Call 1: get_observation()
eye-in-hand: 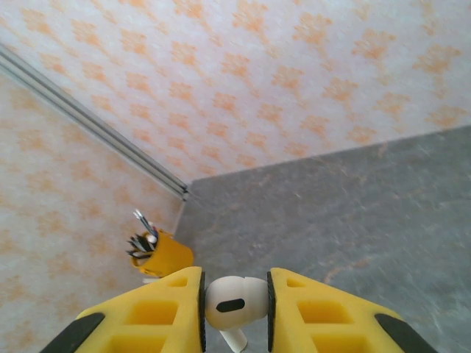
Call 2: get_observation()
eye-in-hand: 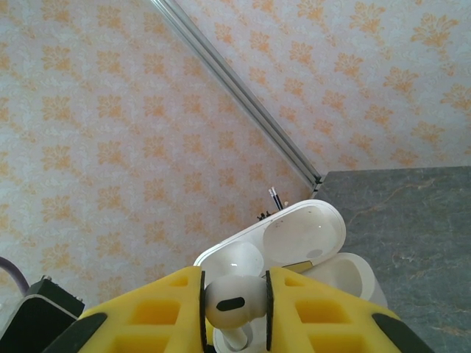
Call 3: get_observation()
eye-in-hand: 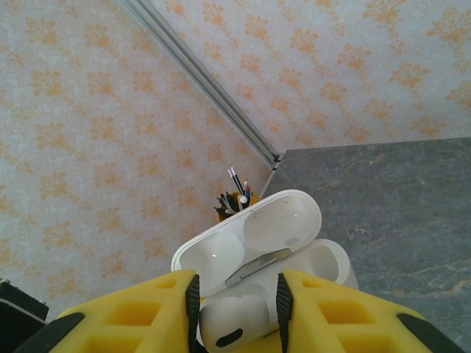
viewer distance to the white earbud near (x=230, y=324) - 9.6 centimeters
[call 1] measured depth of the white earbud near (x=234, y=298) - 8.9 centimeters
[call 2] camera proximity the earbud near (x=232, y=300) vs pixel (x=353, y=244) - the earbud near (x=232, y=300)
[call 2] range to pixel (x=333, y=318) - 7.0 centimeters
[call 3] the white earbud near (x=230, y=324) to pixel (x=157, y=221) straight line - 60.5 centimeters
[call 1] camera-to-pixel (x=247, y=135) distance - 66.7 centimeters
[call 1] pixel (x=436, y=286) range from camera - 40.4 centimeters
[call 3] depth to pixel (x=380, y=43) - 45.7 centimeters
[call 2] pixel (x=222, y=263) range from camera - 11.1 centimeters
